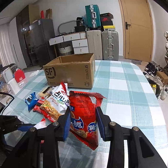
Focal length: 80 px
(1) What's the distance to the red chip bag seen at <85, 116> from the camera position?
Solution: Around 100 millimeters.
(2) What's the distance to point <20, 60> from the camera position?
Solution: Around 2590 millimeters.
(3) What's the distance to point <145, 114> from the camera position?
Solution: Around 194 millimeters.
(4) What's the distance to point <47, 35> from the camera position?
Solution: Around 1934 millimeters.
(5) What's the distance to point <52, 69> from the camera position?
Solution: Around 330 millimeters.
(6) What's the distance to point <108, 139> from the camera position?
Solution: Around 59 millimeters.
